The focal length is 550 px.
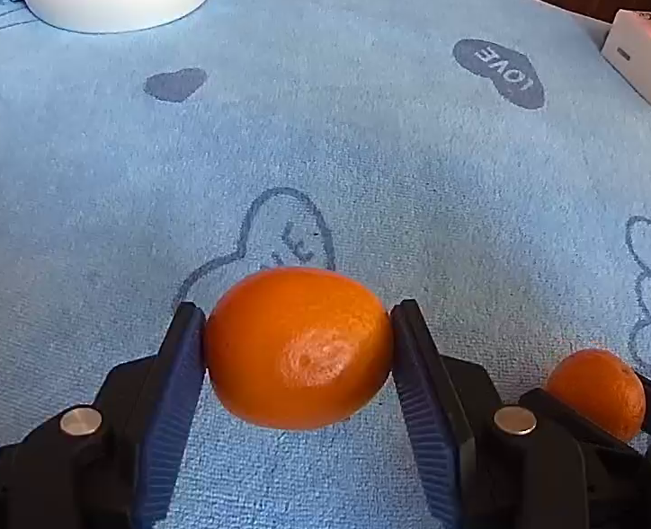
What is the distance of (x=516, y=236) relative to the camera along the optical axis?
9.75 inches

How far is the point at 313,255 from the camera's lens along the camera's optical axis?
0.22 metres

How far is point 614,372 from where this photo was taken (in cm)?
17.1

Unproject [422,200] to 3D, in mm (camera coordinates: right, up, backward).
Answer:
(44, 29, -251)

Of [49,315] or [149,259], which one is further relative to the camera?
[149,259]

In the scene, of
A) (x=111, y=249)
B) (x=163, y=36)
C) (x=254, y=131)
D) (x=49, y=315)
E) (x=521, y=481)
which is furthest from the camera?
(x=163, y=36)

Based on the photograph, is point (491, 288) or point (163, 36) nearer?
point (491, 288)

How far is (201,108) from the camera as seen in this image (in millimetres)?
260

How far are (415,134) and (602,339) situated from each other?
0.457 ft

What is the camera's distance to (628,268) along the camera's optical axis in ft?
0.81

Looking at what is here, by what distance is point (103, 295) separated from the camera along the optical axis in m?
0.19

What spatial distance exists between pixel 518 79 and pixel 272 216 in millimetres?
213

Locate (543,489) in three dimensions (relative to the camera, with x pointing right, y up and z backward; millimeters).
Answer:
(30, -32, -68)

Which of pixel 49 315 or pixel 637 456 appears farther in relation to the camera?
pixel 49 315

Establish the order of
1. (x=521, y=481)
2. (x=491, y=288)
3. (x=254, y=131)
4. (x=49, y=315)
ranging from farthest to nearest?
1. (x=254, y=131)
2. (x=491, y=288)
3. (x=49, y=315)
4. (x=521, y=481)

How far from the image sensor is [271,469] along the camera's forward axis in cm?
16.8

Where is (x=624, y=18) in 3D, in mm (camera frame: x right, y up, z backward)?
(244, 186, -364)

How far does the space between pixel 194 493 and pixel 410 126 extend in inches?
8.19

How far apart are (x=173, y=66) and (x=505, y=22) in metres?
0.27

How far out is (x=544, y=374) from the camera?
0.674ft

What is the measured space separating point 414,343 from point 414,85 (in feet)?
0.78

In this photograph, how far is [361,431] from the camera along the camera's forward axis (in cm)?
18.1

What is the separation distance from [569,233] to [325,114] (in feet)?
0.45
